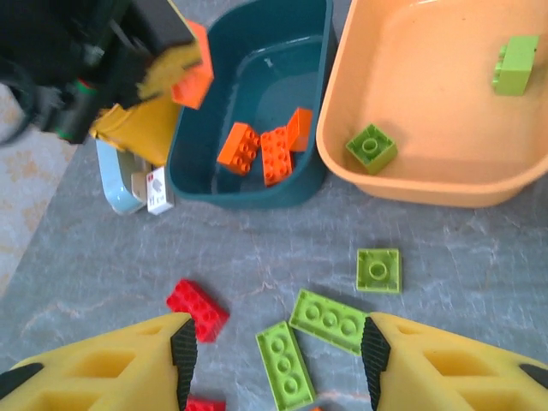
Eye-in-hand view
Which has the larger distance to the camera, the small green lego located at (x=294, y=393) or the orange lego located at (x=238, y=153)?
The orange lego.
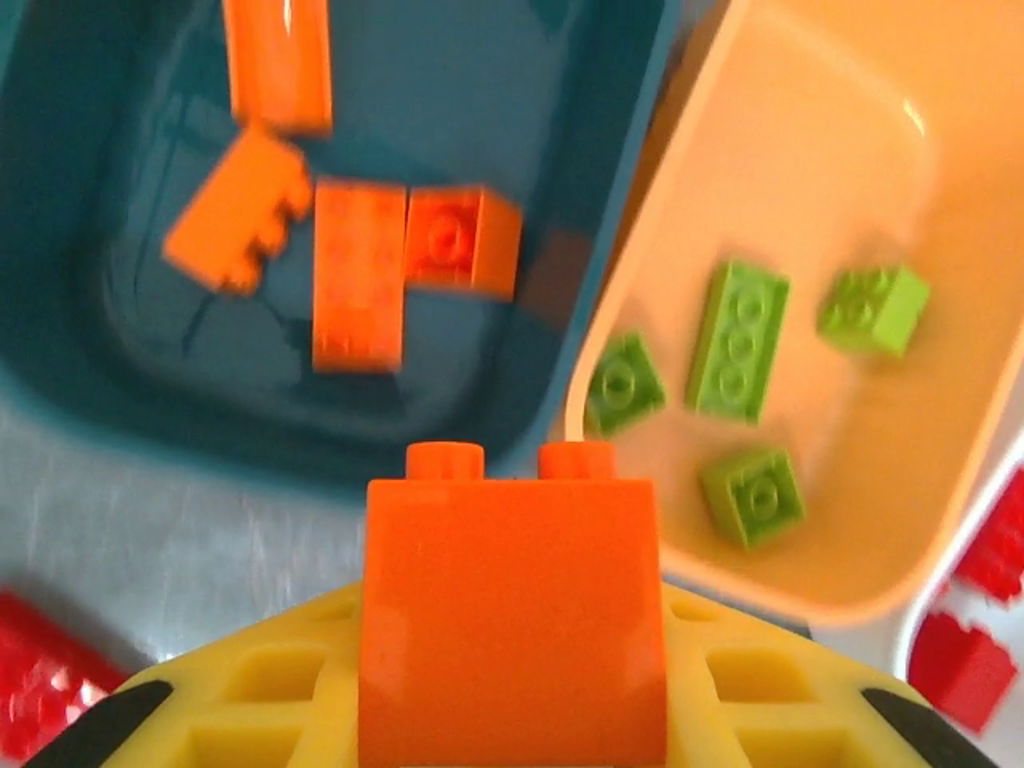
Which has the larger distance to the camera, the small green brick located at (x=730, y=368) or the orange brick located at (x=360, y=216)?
The small green brick.
